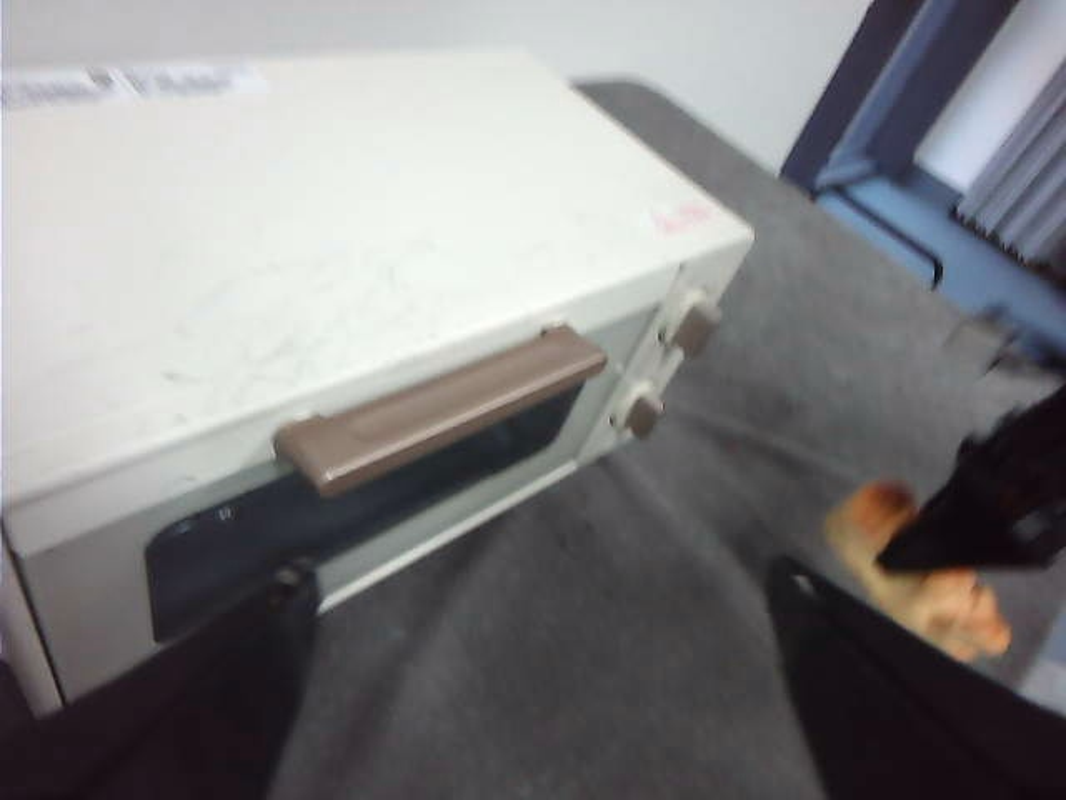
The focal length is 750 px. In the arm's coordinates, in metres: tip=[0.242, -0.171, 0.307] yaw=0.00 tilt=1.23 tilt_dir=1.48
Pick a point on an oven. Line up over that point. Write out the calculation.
Oven: pixel (335, 284)
Where the gripper would land: (469, 781)
Offset right in the image ≈ -0.064 m
Offset up in the image ≈ 0.163 m
Image right, in the arm's axes = (cos(yaw), sin(yaw)) = (cos(0.00), sin(0.00)) = (1.000, 0.000)
Image up, in the arm's axes = (-sin(yaw), cos(yaw)) = (0.000, 1.000)
Move = offset right * image right + offset up * image up = -0.064 * (1.000, 0.000) + 0.163 * (0.000, 1.000) = (-0.064, 0.163) m
Target = tip + move = (0.242, -0.171) + (-0.064, 0.163) = (0.178, -0.008) m
Distance to move = sqrt((-0.064)^2 + 0.163^2) = 0.175 m
Lined up already (within 0.02 m)? 0.175 >= 0.02, so no
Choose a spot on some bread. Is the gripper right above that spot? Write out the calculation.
Bread: pixel (925, 575)
Where the gripper would land: (469, 781)
Offset right in the image ≈ 0.260 m
Offset up in the image ≈ 0.179 m
Image right, in the arm's axes = (cos(yaw), sin(yaw)) = (cos(0.00), sin(0.00)) = (1.000, 0.000)
Image up, in the arm's axes = (-sin(yaw), cos(yaw)) = (0.000, 1.000)
Move = offset right * image right + offset up * image up = 0.260 * (1.000, 0.000) + 0.179 * (0.000, 1.000) = (0.260, 0.179) m
Target = tip + move = (0.242, -0.171) + (0.260, 0.179) = (0.502, 0.008) m
Distance to move = sqrt(0.260^2 + 0.179^2) = 0.316 m
Lined up (within 0.02 m)? 0.316 >= 0.02, so no
